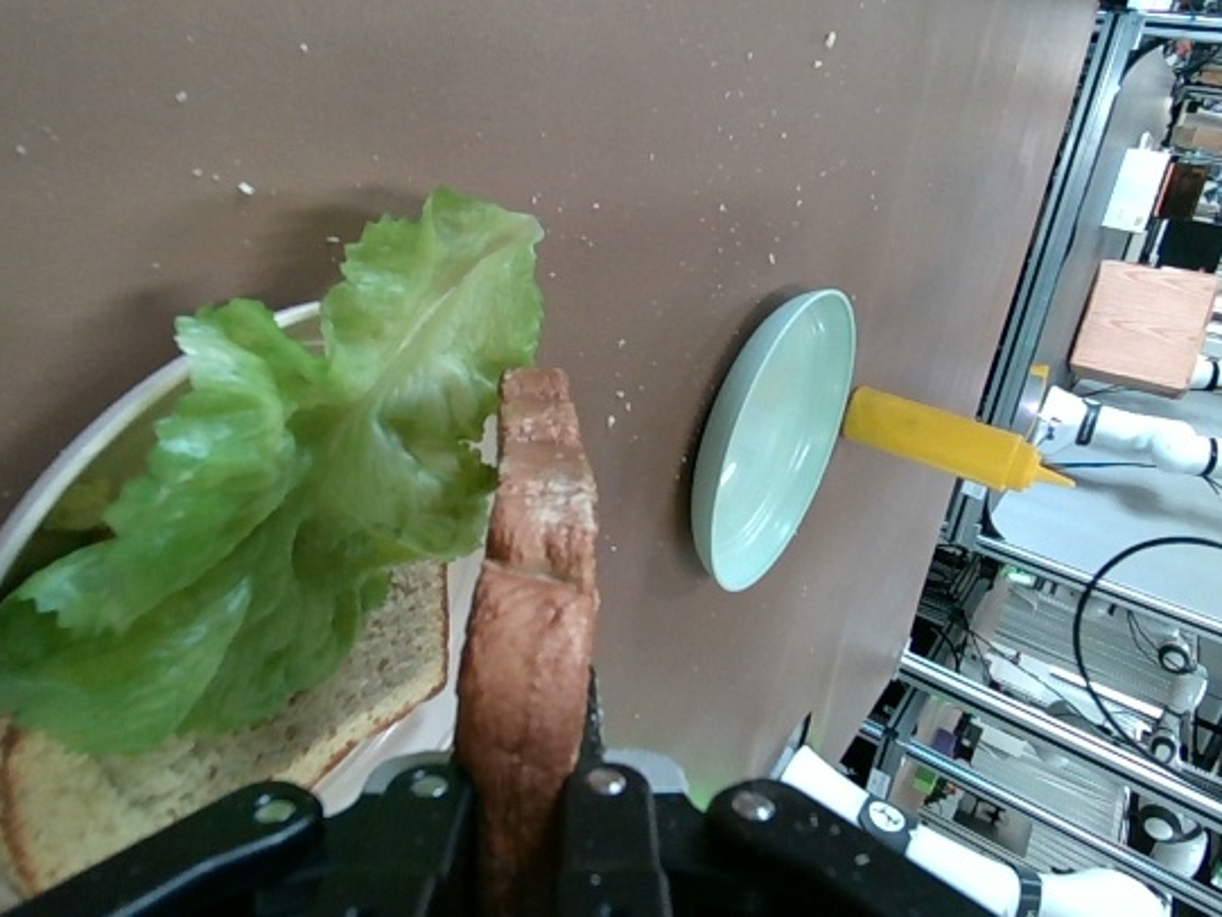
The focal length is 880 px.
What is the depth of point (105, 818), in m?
0.214
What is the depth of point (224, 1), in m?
0.199
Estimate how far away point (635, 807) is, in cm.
11.2
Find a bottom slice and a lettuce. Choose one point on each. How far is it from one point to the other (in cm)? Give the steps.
Bottom slice: at (208, 775), depth ≈ 23.9 cm
Lettuce: at (294, 488), depth ≈ 20.2 cm
Difference across the image ≈ 9.1 cm
Depth difference = 23.9 − 20.2 = 3.7 cm
Straight-line distance = √(difference across the image² + depth difference²) = √(9.1² + 3.7²) = 9.8 cm
